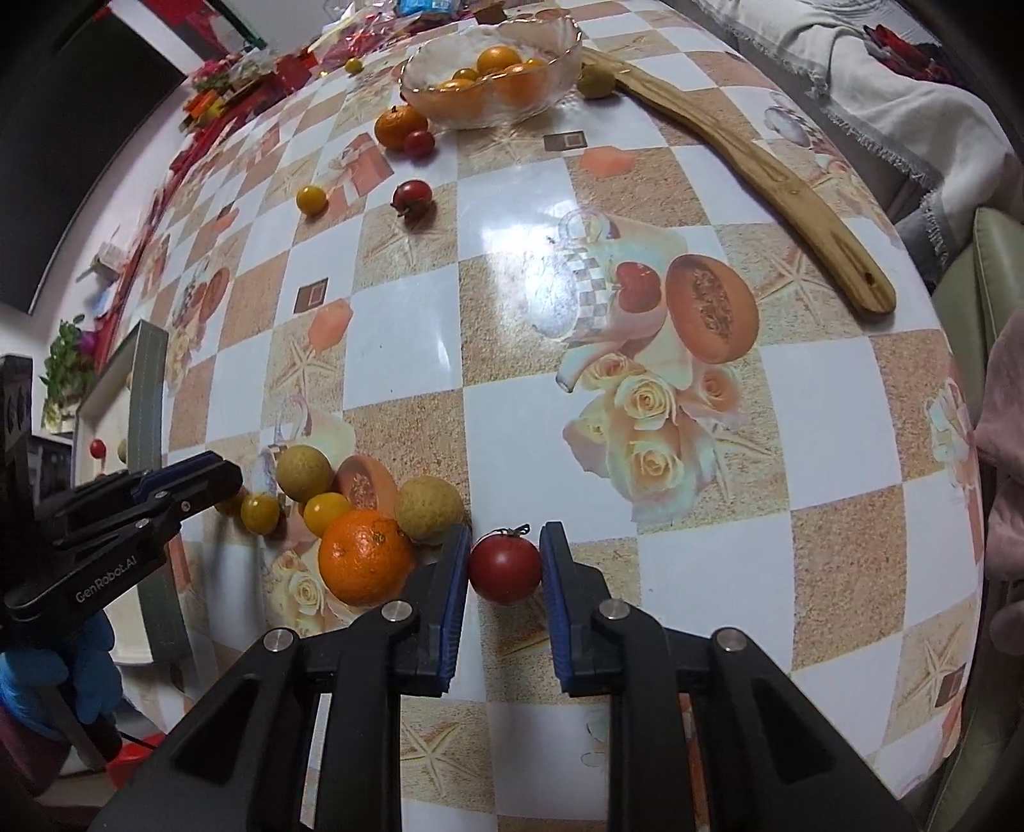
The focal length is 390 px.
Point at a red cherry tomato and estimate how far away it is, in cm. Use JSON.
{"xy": [505, 567], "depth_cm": 11.4}
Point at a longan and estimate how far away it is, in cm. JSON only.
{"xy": [427, 510], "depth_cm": 13.5}
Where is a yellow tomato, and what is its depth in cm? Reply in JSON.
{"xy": [312, 200], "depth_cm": 21.4}
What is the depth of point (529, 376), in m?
0.158
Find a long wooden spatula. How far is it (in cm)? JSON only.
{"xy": [756, 172], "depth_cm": 13.4}
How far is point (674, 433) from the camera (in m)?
0.138
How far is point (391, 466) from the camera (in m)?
0.167
